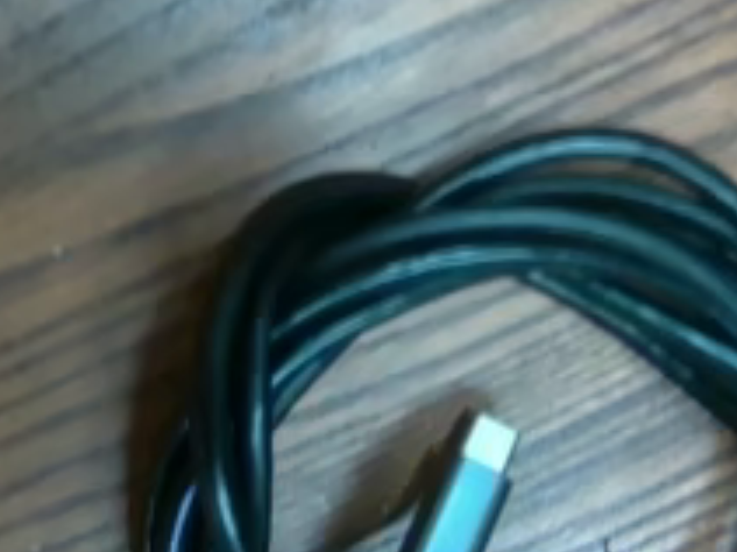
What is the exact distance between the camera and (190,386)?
0.169m

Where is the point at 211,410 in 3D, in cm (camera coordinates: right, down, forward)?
(-2.2, 1.8, 15.3)

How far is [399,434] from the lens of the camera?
17.7 centimetres

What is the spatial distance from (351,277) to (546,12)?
0.051m

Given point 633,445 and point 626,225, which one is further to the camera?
point 633,445

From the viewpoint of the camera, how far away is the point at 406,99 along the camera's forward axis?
0.170m

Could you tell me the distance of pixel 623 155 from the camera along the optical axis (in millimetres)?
172

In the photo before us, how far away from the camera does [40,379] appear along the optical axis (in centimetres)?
16.6

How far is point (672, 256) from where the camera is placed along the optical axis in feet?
0.541

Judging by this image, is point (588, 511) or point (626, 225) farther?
point (588, 511)

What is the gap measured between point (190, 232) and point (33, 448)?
0.040 m

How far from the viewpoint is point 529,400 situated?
7.09 inches

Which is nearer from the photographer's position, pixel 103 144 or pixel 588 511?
pixel 103 144

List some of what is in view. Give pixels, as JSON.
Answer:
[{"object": "cables", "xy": [550, 183]}]

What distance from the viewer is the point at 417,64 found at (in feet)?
0.555

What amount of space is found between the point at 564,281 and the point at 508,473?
0.033 m

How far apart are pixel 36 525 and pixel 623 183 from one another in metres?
0.102

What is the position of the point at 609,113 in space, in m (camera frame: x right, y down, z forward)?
(0.036, -0.025, 0.176)
